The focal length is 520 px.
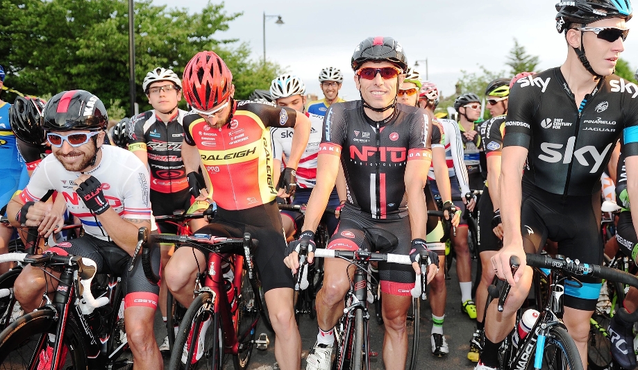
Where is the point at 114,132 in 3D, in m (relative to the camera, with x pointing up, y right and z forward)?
(0.78, -3.01, 7.96)

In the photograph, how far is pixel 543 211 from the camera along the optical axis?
3.28m

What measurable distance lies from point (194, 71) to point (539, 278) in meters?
3.10

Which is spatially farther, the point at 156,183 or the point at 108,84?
the point at 108,84

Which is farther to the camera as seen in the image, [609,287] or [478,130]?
[478,130]

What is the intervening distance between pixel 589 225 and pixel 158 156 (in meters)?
5.06

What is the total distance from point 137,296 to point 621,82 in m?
3.37

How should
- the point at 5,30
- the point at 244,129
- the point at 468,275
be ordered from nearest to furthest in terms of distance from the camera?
the point at 244,129
the point at 468,275
the point at 5,30

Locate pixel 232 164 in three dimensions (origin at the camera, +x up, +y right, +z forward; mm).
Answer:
(166, -693, 4249)

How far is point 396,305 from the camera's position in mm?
3558

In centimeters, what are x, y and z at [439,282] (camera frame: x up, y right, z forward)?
(-95, 117, 496)

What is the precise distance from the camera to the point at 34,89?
919 inches

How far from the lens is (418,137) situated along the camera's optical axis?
382cm

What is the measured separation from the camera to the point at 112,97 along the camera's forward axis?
23980 mm

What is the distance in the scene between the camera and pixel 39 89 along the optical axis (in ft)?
74.6

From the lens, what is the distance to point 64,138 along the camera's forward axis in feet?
11.7

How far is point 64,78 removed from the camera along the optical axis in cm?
2222

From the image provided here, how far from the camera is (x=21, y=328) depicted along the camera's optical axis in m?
2.96

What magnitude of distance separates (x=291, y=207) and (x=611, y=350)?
2900mm

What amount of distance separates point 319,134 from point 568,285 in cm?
428

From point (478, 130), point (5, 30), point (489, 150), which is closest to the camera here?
point (489, 150)

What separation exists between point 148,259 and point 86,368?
0.80 meters

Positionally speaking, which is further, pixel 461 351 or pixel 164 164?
pixel 164 164
